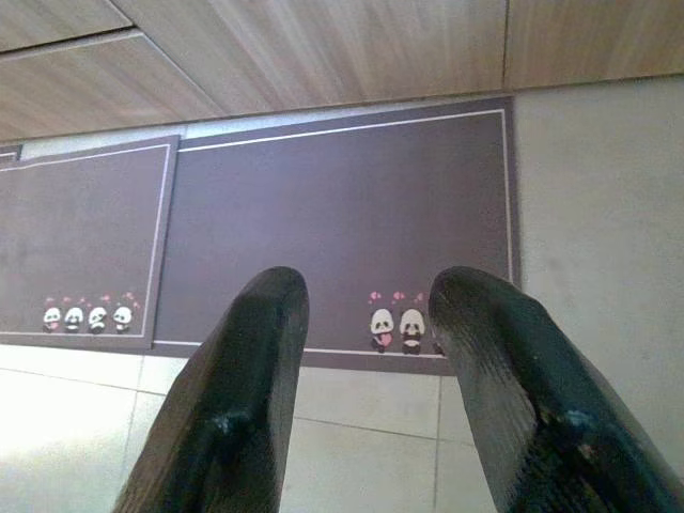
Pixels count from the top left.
Estimate how far from the lens pixel 361,445 is. In m, please. Roughly is fine. Format: JSON
Answer: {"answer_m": 0.68}
which is deeper pixel 407,333 or pixel 154,306
Format: JSON
Answer: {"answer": "pixel 154,306"}
Estimate how far from the lens pixel 217,46 is. In m, please. Roughly is fine. Format: JSON
Answer: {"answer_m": 0.74}
Does the camera see pixel 364,418 from a shorter distance than pixel 25,438? Format: JSON
Answer: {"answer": true}
Tell me how far into the scene pixel 423,78 sits, measured from the camera. In m, please. Roughly is fine. Format: JSON
Answer: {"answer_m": 0.77}
